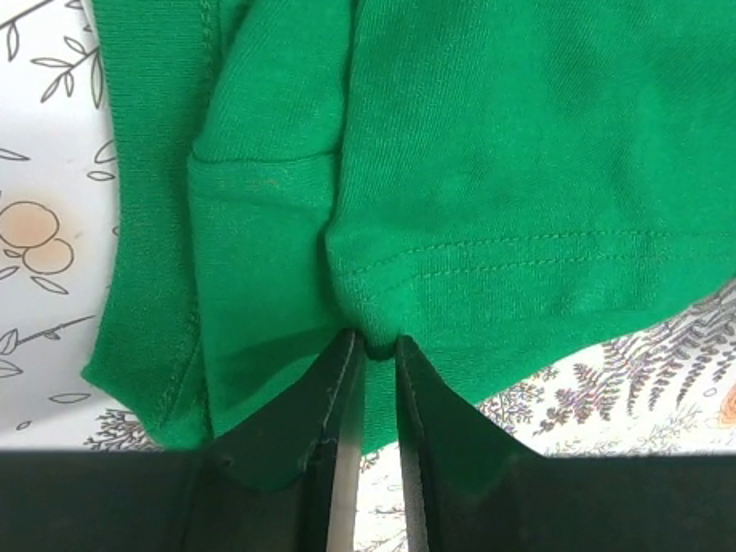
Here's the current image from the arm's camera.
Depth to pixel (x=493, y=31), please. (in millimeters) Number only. 121
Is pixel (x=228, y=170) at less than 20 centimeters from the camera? Yes
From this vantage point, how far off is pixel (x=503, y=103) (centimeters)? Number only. 13.2
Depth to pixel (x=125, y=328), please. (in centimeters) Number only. 13.2
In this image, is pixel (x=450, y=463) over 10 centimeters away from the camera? No
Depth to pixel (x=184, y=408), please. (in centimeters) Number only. 14.6
